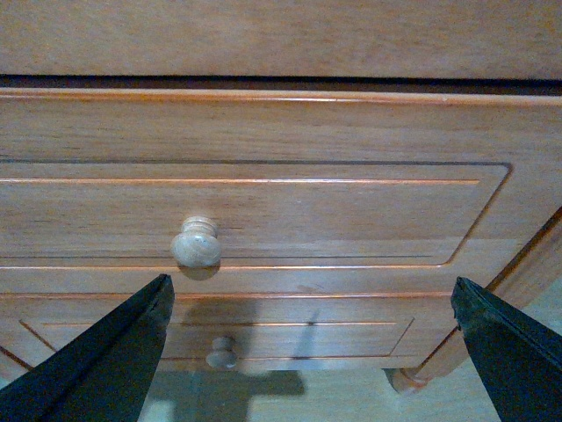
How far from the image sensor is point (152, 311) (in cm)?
8.6

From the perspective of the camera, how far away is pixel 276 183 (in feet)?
0.500

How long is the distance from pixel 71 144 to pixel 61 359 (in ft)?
0.317

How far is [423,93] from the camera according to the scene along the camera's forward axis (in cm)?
12.6

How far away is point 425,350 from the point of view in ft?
1.004

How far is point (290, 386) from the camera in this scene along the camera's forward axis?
0.442 m

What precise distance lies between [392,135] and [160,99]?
0.286 ft

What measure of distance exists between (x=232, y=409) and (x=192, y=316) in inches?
9.54

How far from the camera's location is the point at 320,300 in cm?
23.1

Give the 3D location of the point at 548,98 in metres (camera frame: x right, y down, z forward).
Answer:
(0.098, -0.043, 0.128)

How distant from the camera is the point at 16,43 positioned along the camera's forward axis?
0.111 m

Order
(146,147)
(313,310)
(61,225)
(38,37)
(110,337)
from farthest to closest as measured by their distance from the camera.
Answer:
(313,310)
(61,225)
(146,147)
(38,37)
(110,337)

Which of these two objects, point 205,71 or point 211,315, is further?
point 211,315

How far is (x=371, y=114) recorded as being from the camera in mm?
129

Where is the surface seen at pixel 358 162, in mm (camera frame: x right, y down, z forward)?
(32, -22, 145)

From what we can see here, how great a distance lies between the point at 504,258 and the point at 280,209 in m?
0.137

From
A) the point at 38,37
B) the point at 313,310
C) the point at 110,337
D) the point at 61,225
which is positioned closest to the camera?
the point at 110,337

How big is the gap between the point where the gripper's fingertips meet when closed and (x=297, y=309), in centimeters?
14.5

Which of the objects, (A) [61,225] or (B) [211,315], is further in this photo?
(B) [211,315]

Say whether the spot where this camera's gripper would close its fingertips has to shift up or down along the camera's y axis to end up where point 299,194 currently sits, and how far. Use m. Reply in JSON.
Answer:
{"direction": "up", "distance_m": 0.031}

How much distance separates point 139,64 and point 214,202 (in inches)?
2.55

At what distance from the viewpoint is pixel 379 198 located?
16.0 centimetres

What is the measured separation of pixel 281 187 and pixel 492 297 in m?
0.091

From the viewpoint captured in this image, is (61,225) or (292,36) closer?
(292,36)

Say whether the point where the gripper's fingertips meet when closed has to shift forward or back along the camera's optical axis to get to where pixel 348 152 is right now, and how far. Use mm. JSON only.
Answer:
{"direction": "forward", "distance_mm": 39}

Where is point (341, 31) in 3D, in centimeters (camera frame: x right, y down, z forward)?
(1.9, -5.9, 11.1)

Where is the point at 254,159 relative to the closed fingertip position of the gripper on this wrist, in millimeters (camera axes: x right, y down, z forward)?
(-20, -44, 41)
